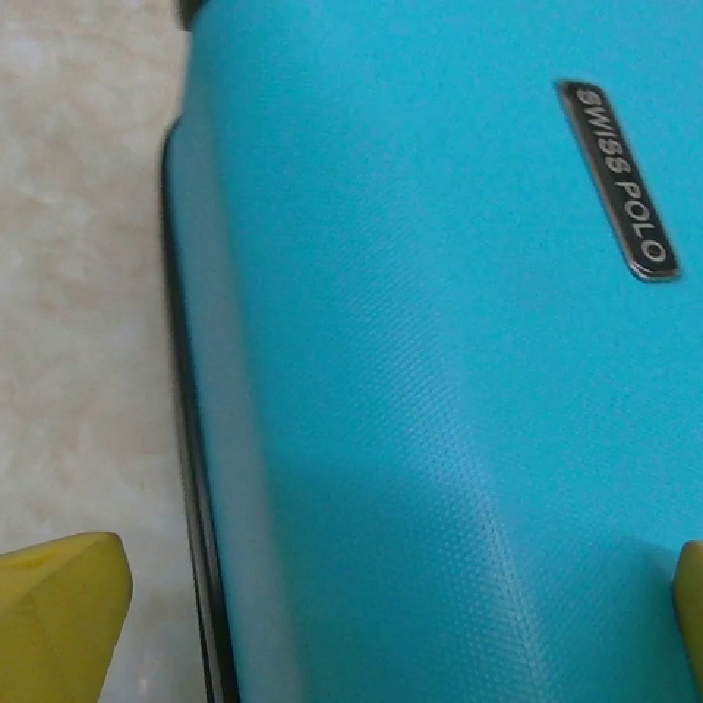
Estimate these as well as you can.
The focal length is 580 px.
- Does the luggage fall inside the right half of the frame?
- yes
- After rotating the image 360 degrees, is the luggage on the right or left of the dark oblong badge?
- left
- If the picture were mirrored top-to-bottom, would the dark oblong badge then sit nearer the bottom edge than the luggage?
- yes
- If the hand sits mid-frame, which side of it, left or right, has more room to spare because of the dark oblong badge?
- left
